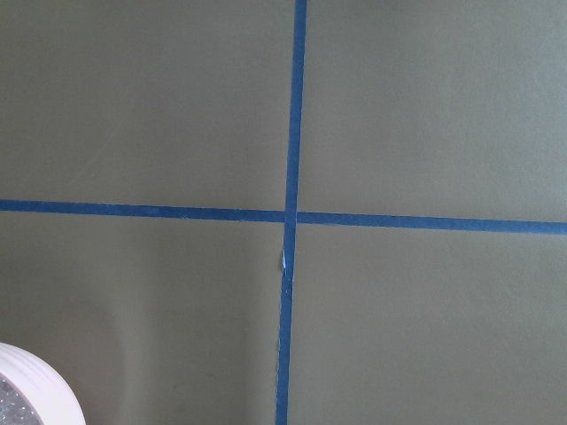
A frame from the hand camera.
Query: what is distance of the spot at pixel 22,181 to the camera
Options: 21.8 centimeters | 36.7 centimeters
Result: 36.7 centimeters
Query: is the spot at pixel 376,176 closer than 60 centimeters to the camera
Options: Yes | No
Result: Yes
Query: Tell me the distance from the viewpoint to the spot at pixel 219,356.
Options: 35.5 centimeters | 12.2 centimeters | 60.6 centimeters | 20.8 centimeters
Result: 35.5 centimeters
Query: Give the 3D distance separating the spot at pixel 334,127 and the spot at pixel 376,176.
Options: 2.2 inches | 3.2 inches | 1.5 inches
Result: 2.2 inches
